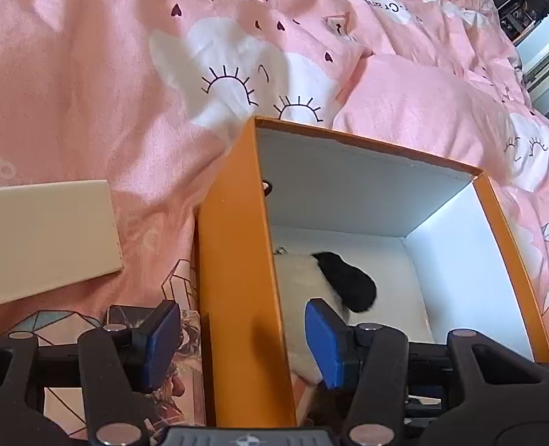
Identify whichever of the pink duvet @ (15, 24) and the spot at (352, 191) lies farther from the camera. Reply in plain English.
Of the pink duvet @ (15, 24) and the spot at (352, 191), the more distant from the viewpoint is the spot at (352, 191).
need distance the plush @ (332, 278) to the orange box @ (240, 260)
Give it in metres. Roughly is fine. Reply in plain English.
A string stretched from the plush @ (332, 278) to the orange box @ (240, 260) would measure 0.05m.
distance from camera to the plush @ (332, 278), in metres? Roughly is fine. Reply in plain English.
Seen from the camera, the plush @ (332, 278) lies at a depth of 0.24m.
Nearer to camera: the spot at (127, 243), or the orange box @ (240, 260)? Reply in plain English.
In the comparison between the spot at (127, 243) and the orange box @ (240, 260), the closer to the camera is the orange box @ (240, 260).
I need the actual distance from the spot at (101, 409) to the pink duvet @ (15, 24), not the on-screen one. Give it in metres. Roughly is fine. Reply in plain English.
Going straight from the spot at (101, 409) to the pink duvet @ (15, 24) covers 0.28m.
